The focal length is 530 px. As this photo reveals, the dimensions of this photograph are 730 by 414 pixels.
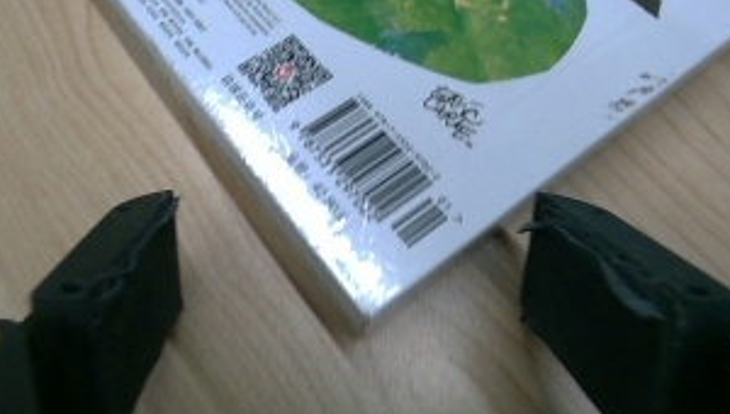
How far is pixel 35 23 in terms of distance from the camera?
123 millimetres

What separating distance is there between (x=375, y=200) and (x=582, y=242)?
0.123 feet

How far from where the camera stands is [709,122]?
0.426 feet

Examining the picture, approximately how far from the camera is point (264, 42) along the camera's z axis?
0.113 m

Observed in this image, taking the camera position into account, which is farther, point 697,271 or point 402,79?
point 402,79

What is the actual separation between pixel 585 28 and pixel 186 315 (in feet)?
0.345

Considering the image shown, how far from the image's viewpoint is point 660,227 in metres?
0.119

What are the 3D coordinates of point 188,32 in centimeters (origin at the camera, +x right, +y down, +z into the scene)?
(-4.0, -3.9, 11.4)

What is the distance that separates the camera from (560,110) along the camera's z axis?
11.3 cm

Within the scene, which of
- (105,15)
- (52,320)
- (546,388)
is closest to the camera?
(52,320)

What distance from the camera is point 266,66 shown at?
11.1 centimetres

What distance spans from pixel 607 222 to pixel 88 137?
0.342 ft

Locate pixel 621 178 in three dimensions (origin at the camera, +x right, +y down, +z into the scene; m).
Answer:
(0.056, -0.006, 0.122)

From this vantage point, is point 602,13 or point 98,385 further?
point 602,13

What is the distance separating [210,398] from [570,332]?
63 mm

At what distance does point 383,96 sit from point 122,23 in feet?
0.230

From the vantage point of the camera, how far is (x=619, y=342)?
7.3cm

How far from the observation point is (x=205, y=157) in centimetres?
11.4

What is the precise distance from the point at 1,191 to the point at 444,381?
10.0 cm

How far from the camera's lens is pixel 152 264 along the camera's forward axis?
73mm

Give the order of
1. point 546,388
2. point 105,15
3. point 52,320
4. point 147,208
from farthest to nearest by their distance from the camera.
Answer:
point 105,15 → point 546,388 → point 147,208 → point 52,320

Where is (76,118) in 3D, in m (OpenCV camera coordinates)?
(-0.067, -0.020, 0.115)

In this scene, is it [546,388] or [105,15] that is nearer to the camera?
[546,388]
